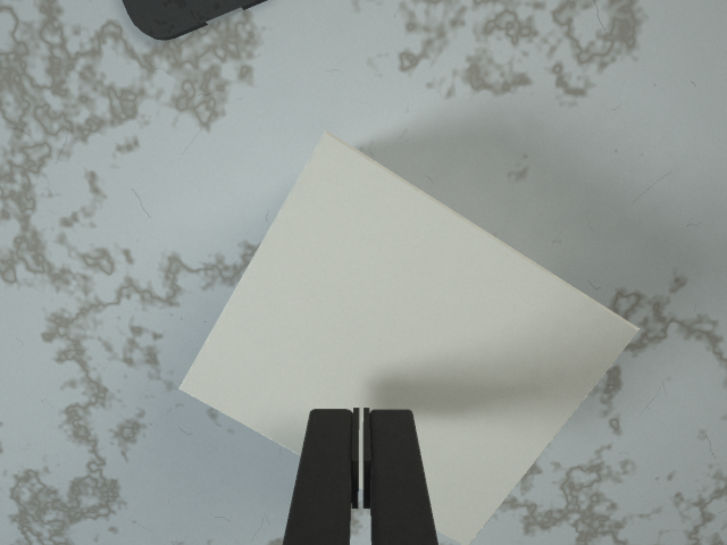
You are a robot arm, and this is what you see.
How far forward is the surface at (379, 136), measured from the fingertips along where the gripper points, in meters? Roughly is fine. 0.08 meters.
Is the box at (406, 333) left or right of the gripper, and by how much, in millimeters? Right 12 millimeters.
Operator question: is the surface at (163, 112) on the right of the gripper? No.
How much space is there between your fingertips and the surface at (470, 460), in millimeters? 38 millimeters.
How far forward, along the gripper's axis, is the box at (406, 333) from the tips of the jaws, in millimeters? 14 millimeters.
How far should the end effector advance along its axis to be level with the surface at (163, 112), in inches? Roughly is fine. 3 inches.
